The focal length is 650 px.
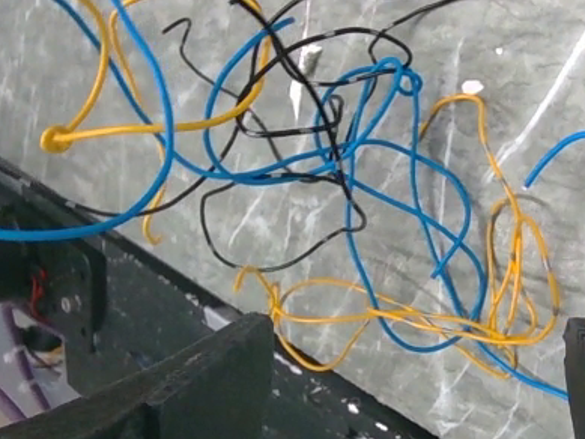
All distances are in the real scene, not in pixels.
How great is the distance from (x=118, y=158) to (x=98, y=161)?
2.3 centimetres

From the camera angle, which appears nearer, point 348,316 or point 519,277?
point 519,277

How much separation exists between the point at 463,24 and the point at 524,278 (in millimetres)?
87

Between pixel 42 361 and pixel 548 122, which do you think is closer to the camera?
pixel 548 122

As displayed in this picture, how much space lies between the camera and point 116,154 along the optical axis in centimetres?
40.6

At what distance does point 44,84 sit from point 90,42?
0.072 metres

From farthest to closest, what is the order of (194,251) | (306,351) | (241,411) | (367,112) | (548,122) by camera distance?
(194,251)
(306,351)
(367,112)
(548,122)
(241,411)

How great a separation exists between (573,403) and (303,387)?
19.2cm

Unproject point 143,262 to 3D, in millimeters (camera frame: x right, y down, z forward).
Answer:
(-82, 25, 402)

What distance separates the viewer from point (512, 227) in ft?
0.684

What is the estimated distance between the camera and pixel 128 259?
1.353 ft

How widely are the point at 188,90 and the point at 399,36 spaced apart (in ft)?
0.449

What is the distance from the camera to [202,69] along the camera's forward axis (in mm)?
329

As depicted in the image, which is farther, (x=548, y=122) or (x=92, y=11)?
(x=92, y=11)

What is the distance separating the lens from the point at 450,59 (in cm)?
21.9

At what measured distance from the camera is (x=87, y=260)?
0.431 m

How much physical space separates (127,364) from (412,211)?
0.827 feet

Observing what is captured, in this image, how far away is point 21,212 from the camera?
19.47 inches

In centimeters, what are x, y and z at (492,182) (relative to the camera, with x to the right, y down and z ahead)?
(6.7, -1.3, 21.2)

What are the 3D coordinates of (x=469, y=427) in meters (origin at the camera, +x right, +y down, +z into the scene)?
(0.066, 0.078, 0.234)

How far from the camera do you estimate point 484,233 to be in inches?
8.55

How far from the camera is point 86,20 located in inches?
15.99

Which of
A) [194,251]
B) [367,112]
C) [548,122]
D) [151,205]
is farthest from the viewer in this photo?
[151,205]
